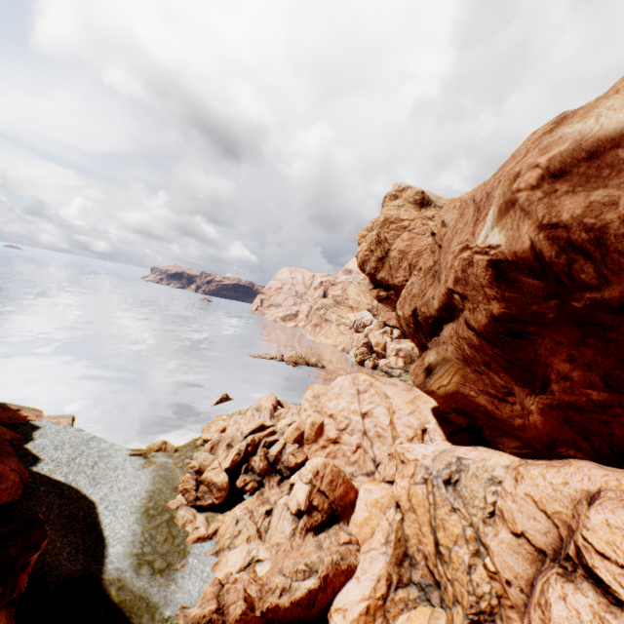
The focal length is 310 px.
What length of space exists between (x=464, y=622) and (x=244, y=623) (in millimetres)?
9513

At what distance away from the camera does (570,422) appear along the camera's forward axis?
1271 cm

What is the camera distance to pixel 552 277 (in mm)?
10719

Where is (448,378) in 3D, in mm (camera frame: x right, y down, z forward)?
(7025, 3425, 16000)

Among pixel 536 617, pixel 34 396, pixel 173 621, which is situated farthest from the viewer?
pixel 34 396

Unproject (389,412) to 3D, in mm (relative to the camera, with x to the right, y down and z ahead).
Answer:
(5640, 7343, 22703)

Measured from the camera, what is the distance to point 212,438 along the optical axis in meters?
28.7

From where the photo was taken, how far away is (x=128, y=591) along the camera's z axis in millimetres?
14344

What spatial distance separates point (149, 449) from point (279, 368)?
37440 millimetres

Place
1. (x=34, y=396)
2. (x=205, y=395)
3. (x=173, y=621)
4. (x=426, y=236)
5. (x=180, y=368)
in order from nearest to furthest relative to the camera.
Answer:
(x=173, y=621)
(x=34, y=396)
(x=205, y=395)
(x=426, y=236)
(x=180, y=368)

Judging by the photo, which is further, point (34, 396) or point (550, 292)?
point (34, 396)

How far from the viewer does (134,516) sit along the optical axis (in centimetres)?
1908

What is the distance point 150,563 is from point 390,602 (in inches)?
491

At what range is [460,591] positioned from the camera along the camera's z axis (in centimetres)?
1360

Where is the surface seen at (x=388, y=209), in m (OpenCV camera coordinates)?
(14.41, -19.37, 58.75)

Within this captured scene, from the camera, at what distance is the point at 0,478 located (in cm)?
1705

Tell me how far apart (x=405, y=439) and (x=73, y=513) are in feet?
67.3

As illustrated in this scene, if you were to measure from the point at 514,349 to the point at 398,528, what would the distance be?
1169cm

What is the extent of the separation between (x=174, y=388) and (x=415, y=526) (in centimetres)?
3596

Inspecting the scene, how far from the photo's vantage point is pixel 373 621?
14875 mm

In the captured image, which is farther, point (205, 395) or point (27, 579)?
point (205, 395)

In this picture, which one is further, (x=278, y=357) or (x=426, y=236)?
(x=278, y=357)

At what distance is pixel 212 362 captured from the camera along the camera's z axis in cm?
5872
